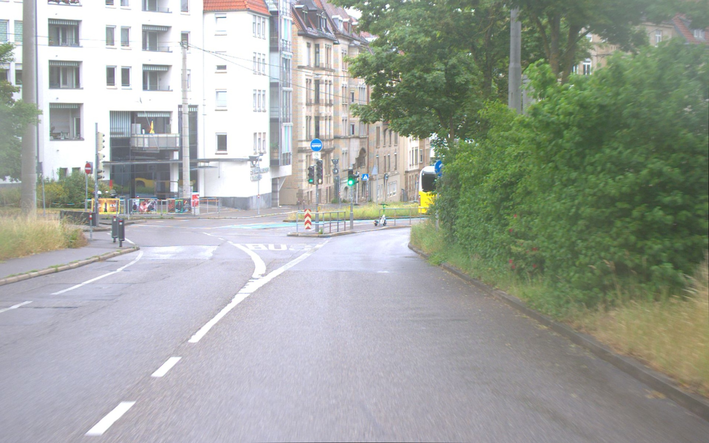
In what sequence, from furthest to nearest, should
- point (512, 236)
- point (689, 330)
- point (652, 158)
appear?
1. point (512, 236)
2. point (652, 158)
3. point (689, 330)

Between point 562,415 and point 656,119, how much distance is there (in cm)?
588

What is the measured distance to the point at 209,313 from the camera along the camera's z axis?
60.0 feet

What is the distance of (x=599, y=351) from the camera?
13.2m

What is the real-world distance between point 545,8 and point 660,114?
24.9 feet

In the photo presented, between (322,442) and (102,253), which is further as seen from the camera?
(102,253)

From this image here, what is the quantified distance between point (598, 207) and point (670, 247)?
3.70 ft

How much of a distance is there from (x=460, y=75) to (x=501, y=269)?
1754 centimetres

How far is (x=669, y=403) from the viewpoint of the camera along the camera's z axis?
1005 centimetres

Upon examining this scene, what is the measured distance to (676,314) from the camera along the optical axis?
39.2ft

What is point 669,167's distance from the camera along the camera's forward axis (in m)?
14.3

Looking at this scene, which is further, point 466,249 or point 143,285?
point 466,249

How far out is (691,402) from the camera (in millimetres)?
9730

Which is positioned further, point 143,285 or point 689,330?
point 143,285

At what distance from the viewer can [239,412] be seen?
963cm

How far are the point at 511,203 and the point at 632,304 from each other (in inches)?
348

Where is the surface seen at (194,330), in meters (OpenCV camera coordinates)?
(-1.99, 1.42, 15.95)

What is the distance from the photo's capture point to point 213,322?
1719 centimetres

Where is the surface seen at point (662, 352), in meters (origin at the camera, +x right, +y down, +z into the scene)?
(2.78, 1.21, 11.36)

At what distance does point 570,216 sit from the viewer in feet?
50.0

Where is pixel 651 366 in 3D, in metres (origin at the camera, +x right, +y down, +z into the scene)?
(2.72, 1.35, 11.49)

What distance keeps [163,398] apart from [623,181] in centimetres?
655

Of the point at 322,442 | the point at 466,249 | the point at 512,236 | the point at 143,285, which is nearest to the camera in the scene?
the point at 322,442
